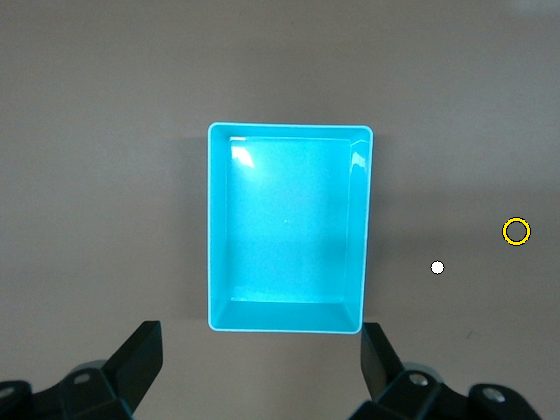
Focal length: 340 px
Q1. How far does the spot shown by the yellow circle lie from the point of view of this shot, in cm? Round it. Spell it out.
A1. Sixty-two centimetres

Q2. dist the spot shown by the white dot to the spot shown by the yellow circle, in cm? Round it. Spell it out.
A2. Sixteen centimetres

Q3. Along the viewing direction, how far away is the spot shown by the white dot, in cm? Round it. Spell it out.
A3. Sixty-three centimetres

